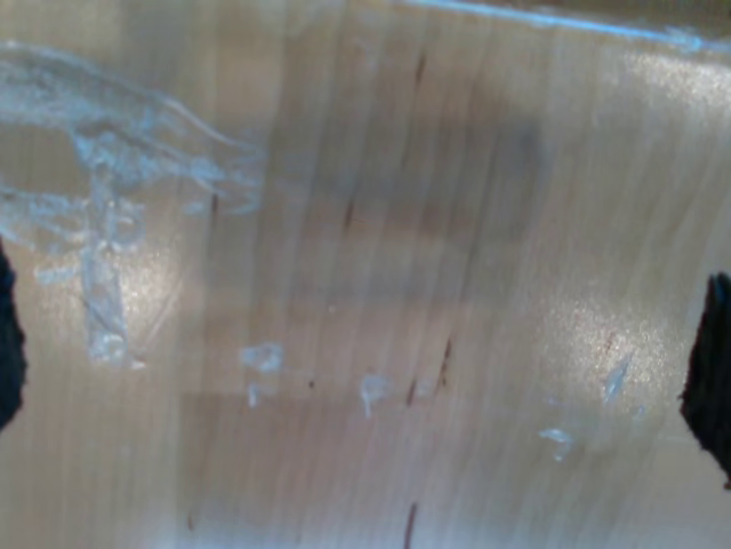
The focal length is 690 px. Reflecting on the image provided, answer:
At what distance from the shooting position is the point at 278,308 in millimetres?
114

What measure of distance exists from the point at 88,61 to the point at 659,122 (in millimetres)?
82

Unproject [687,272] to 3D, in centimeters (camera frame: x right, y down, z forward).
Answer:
(5.2, 0.0, 11.6)

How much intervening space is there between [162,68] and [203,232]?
25mm

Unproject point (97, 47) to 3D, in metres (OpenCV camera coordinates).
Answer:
(-0.037, -0.030, 0.095)

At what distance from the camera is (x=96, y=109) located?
9.8 cm

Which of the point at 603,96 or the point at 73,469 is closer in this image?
the point at 603,96

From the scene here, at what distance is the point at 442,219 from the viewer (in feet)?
0.358

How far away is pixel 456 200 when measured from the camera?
108mm

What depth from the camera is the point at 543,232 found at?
0.365 feet

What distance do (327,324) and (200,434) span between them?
0.031m

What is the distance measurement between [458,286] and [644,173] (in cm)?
3.4

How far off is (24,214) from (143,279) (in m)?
0.019

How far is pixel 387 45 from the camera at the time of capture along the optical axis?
3.83 inches

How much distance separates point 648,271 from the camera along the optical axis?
0.379 feet

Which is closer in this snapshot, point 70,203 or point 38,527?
point 70,203

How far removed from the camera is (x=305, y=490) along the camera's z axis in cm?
13.1

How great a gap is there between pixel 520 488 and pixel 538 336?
0.034 meters

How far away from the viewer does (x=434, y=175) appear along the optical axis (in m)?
0.106

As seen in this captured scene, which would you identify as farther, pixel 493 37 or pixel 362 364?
pixel 362 364

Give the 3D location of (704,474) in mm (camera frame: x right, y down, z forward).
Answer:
(64, 39, 136)
